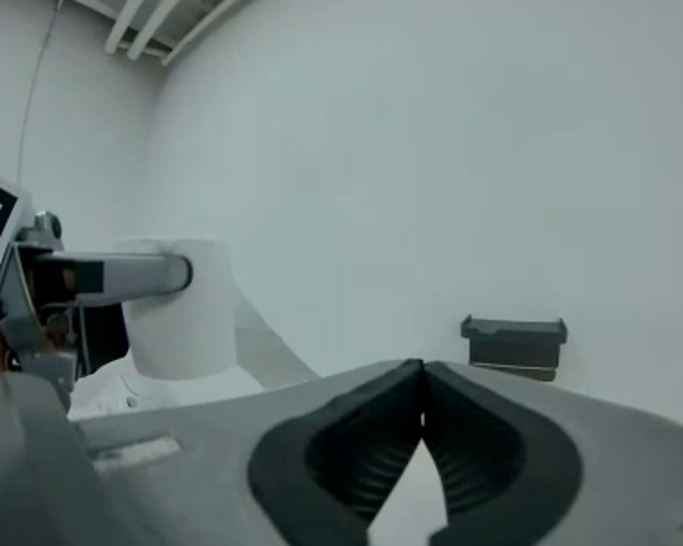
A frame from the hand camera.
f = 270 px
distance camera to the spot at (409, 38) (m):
0.534
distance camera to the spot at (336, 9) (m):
0.691
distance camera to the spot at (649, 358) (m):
0.279
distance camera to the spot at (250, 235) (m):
0.891
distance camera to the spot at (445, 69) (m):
0.481
